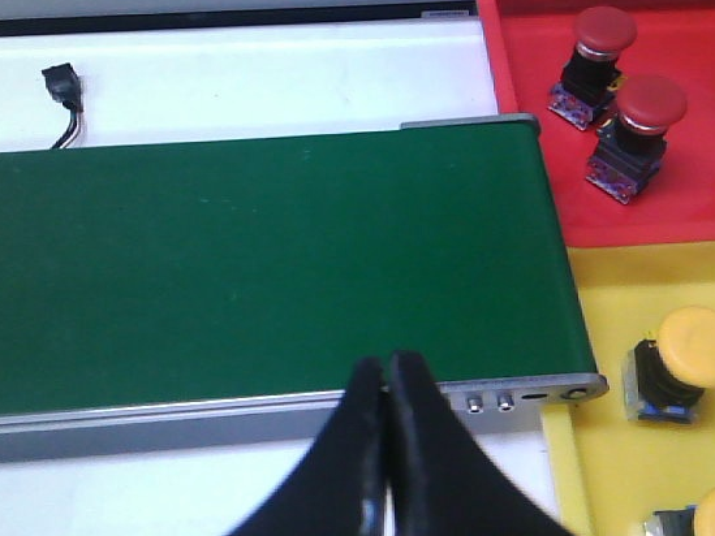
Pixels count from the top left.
Prompt: Is the red cap near (606, 30) less than 7 inches away from the gripper tips or not? Return a boolean.
Response: False

Prompt: Is the yellow tray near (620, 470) less than 7 inches away from the gripper tips or not? Return a boolean.
Response: False

Prompt: Is the small black connector near (63, 82) less than 28 inches away from the gripper tips or not? Return a boolean.
Response: True

